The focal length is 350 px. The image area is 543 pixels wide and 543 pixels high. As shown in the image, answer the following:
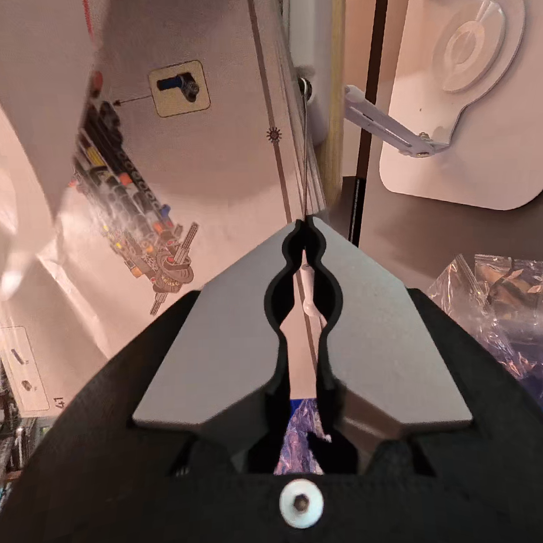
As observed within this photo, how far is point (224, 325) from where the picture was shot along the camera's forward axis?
3.37 inches

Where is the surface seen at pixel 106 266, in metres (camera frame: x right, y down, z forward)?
(-0.085, -0.003, 0.194)

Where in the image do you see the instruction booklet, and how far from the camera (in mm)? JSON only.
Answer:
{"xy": [179, 157], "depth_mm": 159}

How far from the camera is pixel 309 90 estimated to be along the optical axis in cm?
14.0

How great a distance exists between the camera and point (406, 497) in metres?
0.049

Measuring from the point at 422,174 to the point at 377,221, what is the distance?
0.073 meters

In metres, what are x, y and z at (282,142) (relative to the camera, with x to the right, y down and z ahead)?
(0.005, -0.053, 0.142)

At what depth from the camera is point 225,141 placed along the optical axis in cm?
14.9

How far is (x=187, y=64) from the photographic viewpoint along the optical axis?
0.145m

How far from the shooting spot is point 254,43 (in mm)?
132

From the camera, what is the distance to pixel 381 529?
0.047 m

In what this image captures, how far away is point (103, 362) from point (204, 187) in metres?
0.131

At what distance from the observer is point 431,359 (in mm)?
73
